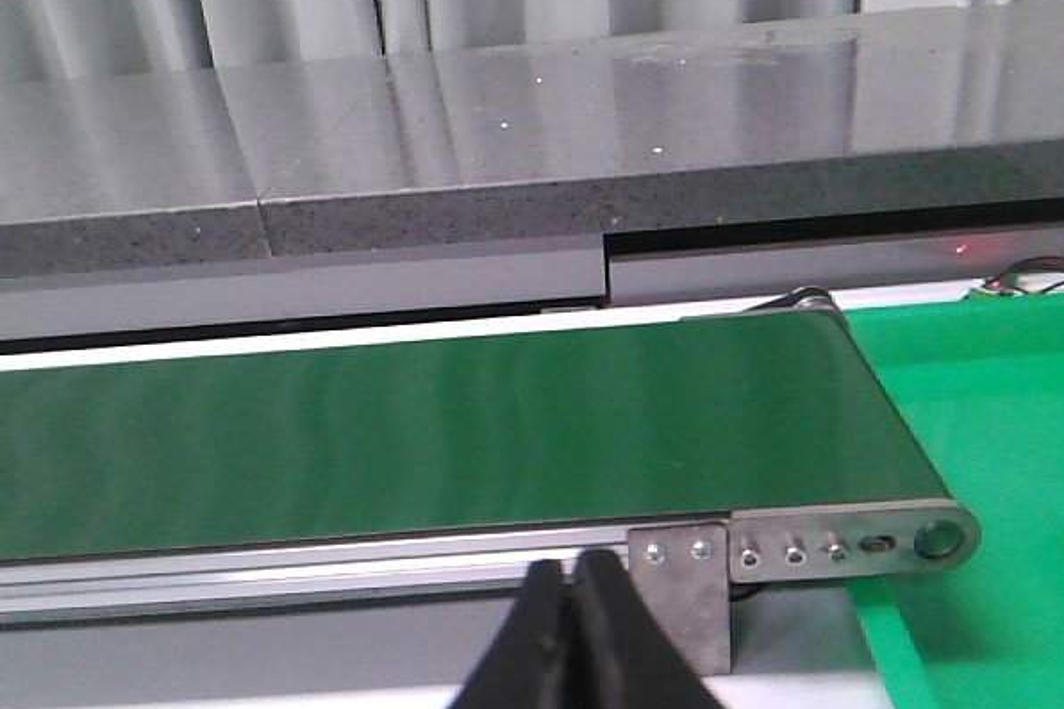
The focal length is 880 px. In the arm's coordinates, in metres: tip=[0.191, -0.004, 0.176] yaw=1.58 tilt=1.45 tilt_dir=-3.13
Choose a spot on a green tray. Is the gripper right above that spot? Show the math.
Green tray: pixel (1016, 508)
Spot straight below the gripper: below the image
Offset right in the image ≈ 0.181 m
Offset up in the image ≈ 0.229 m
Image right, in the arm's axes = (cos(yaw), sin(yaw)) = (cos(1.58), sin(1.58)) = (-0.009, 1.000)
Image up, in the arm's axes = (-sin(yaw), cos(yaw)) = (-1.000, -0.009)
Move = offset right × image right + offset up × image up = 0.181 × (-0.009, 1.000) + 0.229 × (-1.000, -0.009) = (-0.231, 0.179) m
New position = tip + move = (0.191, -0.004) + (-0.231, 0.179) = (-0.040, 0.175) m
Length of the move = √((-0.231)² + 0.179²) = 0.292 m
Lined up (within 0.02 m)? 0.292 ≥ 0.02, so no
